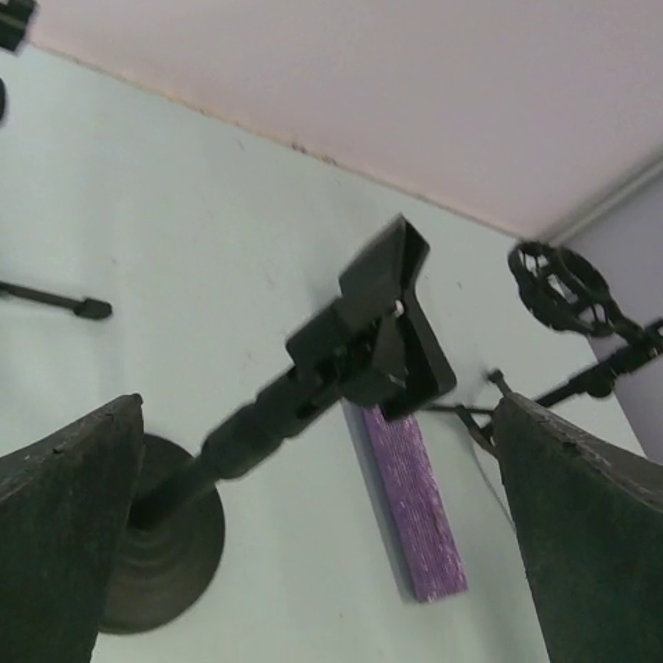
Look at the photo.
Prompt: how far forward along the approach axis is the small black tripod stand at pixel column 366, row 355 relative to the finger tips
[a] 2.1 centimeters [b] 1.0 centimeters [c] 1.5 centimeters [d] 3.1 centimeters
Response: d

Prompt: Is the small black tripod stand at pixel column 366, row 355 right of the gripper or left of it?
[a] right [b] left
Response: a

